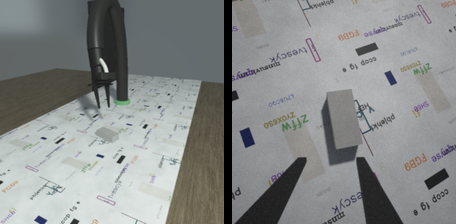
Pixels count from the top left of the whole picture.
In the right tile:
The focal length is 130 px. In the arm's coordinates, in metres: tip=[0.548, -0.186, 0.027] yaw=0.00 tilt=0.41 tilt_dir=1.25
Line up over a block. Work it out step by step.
Block: pixel (344, 119)
Where the gripper would land: (328, 150)
Offset right in the picture ≈ 0.021 m
Offset up in the picture ≈ 0.044 m
Picture right, in the arm's axes = (cos(yaw), sin(yaw)) = (cos(0.00), sin(0.00)) = (1.000, 0.000)
Picture up, in the arm's axes = (-sin(yaw), cos(yaw)) = (0.000, 1.000)
Move = offset right * picture right + offset up * picture up = 0.021 * (1.000, 0.000) + 0.044 * (0.000, 1.000) = (0.021, 0.044) m
Target = tip + move = (0.548, -0.186) + (0.021, 0.044) = (0.569, -0.142) m
Length of the move = sqrt(0.021^2 + 0.044^2) = 0.049 m
Already lined up (within 0.02 m)? 0.049 >= 0.02, so no
